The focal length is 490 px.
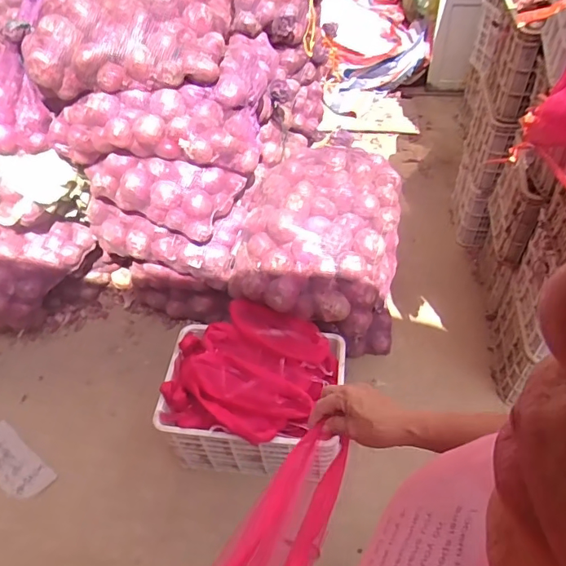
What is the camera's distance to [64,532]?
55.87 inches

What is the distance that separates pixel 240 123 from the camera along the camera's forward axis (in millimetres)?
1381

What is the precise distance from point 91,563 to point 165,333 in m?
0.802

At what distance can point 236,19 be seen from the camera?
5.024 ft

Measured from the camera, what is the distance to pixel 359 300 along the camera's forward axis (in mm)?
1400

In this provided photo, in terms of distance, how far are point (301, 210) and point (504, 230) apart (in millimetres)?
627

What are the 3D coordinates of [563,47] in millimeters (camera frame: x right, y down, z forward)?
(636, -534, 1111)

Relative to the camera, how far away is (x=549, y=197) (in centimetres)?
128.3

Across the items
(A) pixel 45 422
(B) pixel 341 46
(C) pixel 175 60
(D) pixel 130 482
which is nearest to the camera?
(C) pixel 175 60

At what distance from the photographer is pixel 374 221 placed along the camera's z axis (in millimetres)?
1465

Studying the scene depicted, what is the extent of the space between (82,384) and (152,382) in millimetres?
267

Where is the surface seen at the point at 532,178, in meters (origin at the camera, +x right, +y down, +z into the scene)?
(0.692, -0.290, 1.355)

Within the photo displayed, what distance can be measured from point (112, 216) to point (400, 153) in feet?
4.349

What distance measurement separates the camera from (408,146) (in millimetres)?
2289

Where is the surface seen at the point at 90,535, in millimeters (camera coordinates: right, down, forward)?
(-554, 725, 1407)

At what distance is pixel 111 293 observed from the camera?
6.369 ft

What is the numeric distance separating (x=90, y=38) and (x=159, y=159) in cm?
34.7

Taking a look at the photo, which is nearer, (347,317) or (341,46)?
(347,317)

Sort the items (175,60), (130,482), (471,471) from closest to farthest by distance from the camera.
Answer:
(471,471)
(175,60)
(130,482)

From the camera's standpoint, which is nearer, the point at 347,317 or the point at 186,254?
the point at 347,317

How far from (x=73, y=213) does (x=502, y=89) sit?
141.4cm

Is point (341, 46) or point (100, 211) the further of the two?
point (341, 46)

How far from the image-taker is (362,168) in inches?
60.17
